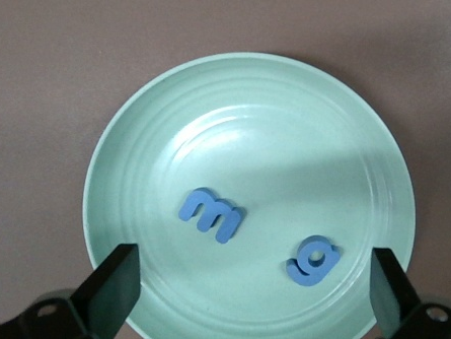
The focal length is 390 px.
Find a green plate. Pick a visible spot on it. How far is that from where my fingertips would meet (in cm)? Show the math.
Where the fingertips would meet: pixel (256, 266), depth ≈ 16.4 cm
Green plate: pixel (257, 124), depth ≈ 25.1 cm
Ahead = object depth − fingertip depth = 25.1 − 16.4 = 8.7 cm
Right of the fingertips ≈ -0.4 cm
Down from the fingertips ≈ -5.8 cm
Straight-line distance = √(ahead² + right² + down²) = √(8.7² + (-0.4)² + (-5.8)²) = 10.5 cm
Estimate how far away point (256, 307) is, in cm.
26.0
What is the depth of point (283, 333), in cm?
25.5
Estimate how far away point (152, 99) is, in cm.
23.7
